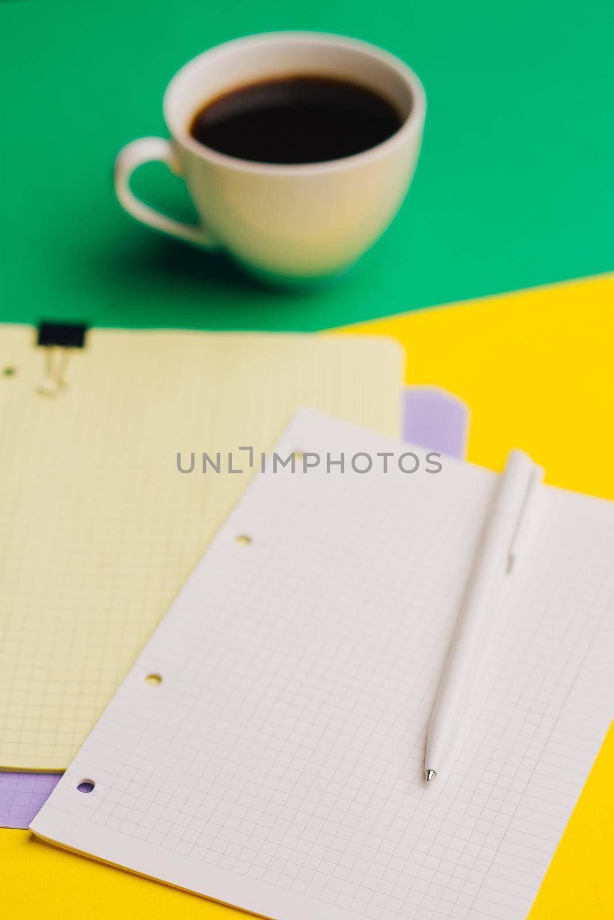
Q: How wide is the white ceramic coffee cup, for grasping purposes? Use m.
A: 0.088 m.
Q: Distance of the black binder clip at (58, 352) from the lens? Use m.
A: 0.520 m.
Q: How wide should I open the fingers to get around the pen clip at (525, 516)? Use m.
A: 0.005 m.
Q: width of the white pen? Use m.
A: 0.010 m.
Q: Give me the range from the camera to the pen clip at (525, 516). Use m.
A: 0.454 m.
